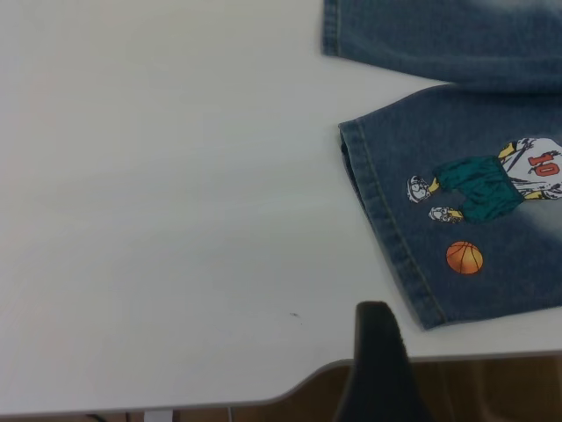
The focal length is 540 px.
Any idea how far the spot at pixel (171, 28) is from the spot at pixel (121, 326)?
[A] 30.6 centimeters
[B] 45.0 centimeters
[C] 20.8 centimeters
A

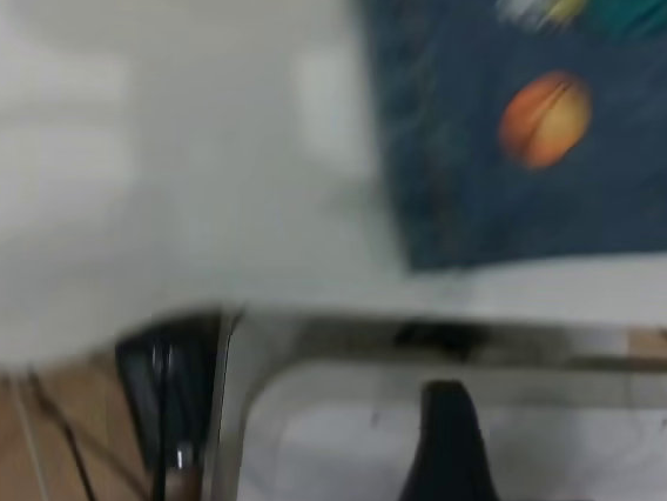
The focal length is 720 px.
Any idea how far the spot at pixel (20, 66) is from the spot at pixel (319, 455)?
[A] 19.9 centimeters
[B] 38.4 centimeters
B

